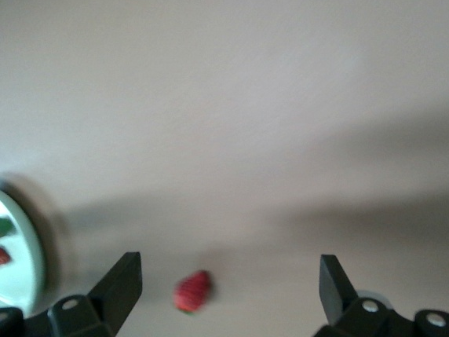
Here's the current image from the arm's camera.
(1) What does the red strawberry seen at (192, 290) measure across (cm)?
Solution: Maybe 3.9 centimeters.
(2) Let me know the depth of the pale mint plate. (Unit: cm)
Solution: Roughly 37.4 centimeters.
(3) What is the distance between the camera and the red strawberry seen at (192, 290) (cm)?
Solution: Looks like 27.7 centimeters.
